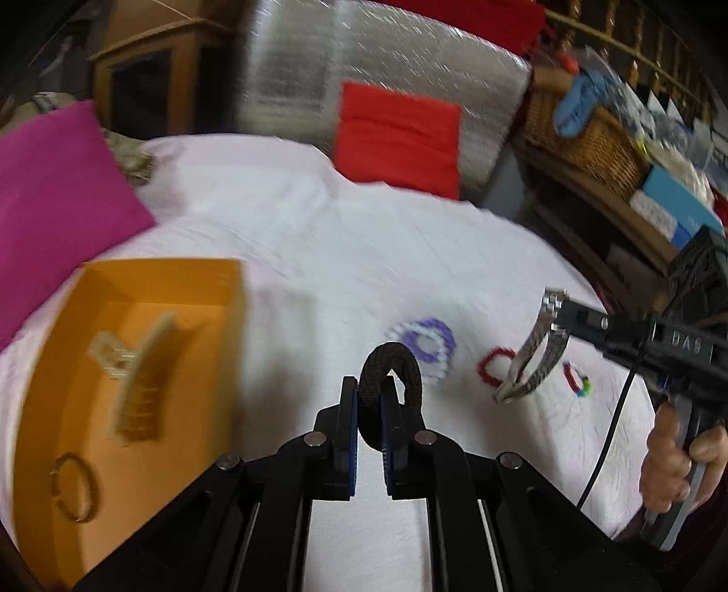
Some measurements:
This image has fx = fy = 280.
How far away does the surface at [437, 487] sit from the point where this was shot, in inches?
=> Approximately 2.4 inches.
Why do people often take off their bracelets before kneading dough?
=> Dough can stick to the bracelets, and dirt from them can get into the food.
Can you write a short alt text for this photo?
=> A gripper holds a dark loop above a white-covered bed, with an open box on the left and a second hand-held gripper on the right.
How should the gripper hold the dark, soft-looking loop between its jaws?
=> Hold it with a gentle, steady squeeze so it neither slips out nor gets crushed.
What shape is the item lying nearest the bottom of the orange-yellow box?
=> A round, open ring
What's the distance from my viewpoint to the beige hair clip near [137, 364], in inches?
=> Approximately 6.6 inches.
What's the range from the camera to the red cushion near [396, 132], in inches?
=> Approximately 27.4 inches.
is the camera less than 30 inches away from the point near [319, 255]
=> Yes.
